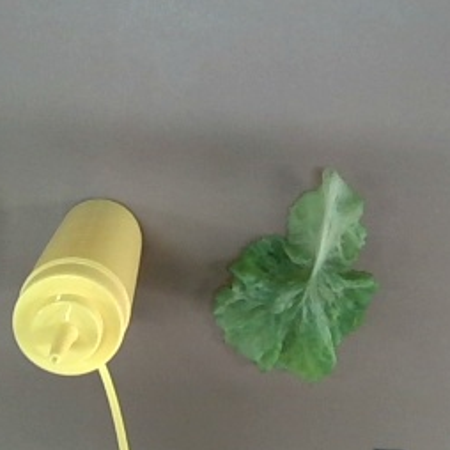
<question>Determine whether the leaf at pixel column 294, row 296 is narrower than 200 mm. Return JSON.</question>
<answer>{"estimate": true}</answer>
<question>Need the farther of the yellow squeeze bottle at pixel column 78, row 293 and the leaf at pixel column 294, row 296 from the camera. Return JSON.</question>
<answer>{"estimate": "leaf"}</answer>
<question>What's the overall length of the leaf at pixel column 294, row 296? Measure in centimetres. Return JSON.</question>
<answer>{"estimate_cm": 15.6}</answer>
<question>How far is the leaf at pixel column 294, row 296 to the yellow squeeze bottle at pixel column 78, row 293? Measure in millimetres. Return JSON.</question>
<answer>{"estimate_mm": 209}</answer>
